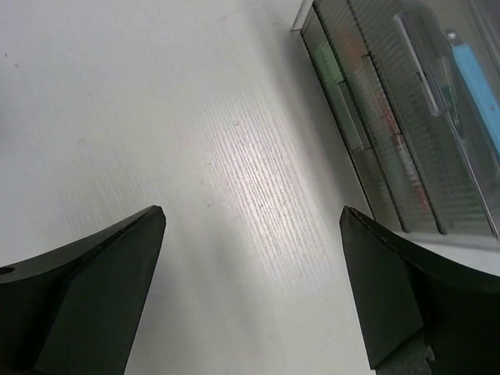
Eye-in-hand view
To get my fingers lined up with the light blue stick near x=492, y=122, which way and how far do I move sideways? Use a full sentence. Taken left-right from the claw, the light blue stick near x=492, y=122 is located 182 mm to the right.
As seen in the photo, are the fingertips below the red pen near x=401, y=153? Yes.
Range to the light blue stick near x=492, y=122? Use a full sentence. The camera sees the light blue stick near x=492, y=122 at a depth of 253 mm.
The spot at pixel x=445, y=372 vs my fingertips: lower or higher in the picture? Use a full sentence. In the picture, the spot at pixel x=445, y=372 appears lower than the fingertips.
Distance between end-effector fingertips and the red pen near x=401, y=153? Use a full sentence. The gap between the jaw tips and the red pen near x=401, y=153 is about 155 mm.
